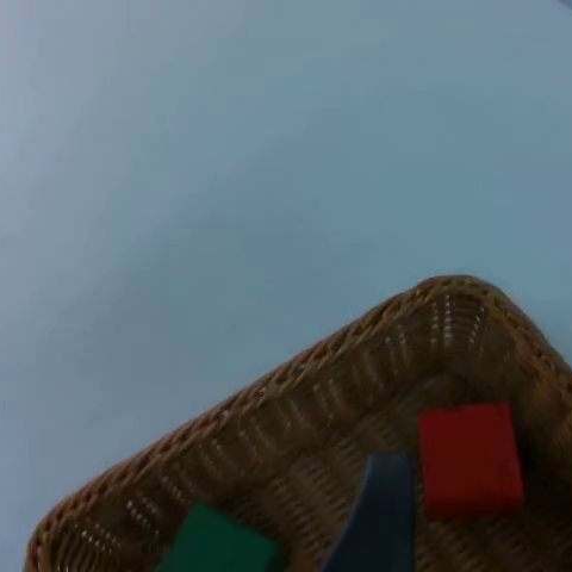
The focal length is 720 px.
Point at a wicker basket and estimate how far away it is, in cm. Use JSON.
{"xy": [277, 455], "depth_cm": 43.0}
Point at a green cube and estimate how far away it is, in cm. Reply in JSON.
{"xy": [210, 542], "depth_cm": 36.4}
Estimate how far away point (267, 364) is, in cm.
47.7
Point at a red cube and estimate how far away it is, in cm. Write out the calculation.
Pixel: (470, 458)
Edges: (466, 406), (475, 516)
Span in pixels = √((475 − 466)² + (516 − 406)²) = 110 px
True span ≈ 6.1 cm
Distance = focal length × true span ÷ span in pixels = 720 × 6.1 ÷ 110 = 39.9 cm
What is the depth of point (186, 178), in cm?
55.8
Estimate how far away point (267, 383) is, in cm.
40.5
